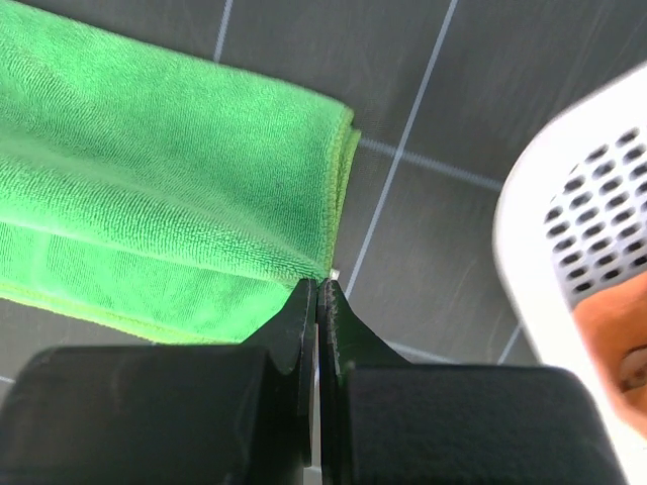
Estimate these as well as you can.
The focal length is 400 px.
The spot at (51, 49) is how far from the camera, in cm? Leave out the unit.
19.8

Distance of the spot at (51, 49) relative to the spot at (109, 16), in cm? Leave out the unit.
3.4

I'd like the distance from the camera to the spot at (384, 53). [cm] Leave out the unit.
19.7

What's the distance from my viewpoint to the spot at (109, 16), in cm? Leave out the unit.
19.7

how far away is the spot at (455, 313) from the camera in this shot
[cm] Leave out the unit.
23.5

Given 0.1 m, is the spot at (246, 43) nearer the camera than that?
no

